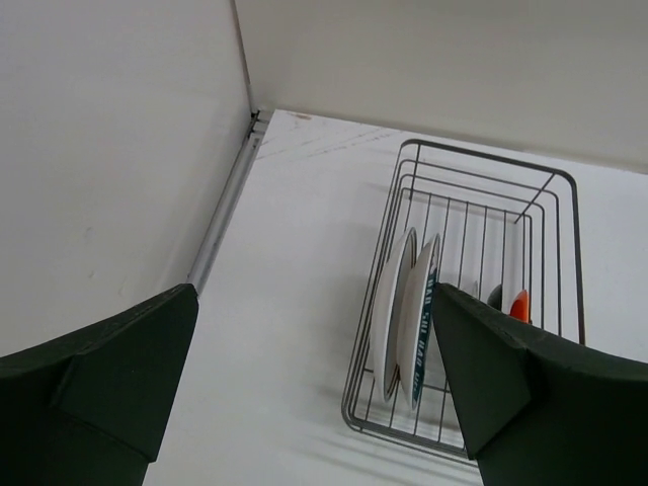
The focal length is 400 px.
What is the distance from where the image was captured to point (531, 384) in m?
0.078

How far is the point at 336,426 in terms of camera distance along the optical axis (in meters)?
0.488

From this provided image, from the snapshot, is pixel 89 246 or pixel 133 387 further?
pixel 89 246

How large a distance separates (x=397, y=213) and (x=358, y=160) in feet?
0.410

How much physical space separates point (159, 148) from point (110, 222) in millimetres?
115

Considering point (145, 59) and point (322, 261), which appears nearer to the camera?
point (145, 59)

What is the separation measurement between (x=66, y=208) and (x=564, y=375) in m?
0.387

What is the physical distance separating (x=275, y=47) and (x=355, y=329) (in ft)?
1.531

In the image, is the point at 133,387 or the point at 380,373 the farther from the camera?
the point at 380,373

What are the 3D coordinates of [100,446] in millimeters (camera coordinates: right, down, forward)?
(-51, 44, 88)

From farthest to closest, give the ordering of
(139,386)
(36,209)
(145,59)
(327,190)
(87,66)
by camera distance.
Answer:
(327,190) → (145,59) → (87,66) → (36,209) → (139,386)

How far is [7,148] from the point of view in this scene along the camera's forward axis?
0.276 m

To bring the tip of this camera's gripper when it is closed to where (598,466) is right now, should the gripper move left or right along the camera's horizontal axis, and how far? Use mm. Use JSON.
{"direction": "right", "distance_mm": 50}

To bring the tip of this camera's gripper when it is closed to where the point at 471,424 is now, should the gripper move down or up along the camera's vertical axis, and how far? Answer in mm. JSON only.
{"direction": "down", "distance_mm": 34}

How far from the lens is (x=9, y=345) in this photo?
1.019 ft

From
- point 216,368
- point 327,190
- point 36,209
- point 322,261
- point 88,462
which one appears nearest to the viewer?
point 88,462

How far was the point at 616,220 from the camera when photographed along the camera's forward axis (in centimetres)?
64.8

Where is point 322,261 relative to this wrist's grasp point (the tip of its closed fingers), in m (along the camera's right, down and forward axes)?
(-0.001, 0.003, 0.446)

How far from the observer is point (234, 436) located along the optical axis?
1.576 feet

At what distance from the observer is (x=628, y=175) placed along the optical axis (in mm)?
694

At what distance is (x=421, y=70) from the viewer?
0.619 m

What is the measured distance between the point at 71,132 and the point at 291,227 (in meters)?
0.341

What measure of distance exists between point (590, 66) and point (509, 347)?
0.637 metres

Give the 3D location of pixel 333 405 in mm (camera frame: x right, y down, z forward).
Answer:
(8, 198, 500)

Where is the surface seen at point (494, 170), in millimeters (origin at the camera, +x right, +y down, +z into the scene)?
(294, -137, 691)

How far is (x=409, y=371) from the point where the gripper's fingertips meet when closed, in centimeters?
26.4

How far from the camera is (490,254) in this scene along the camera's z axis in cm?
60.8
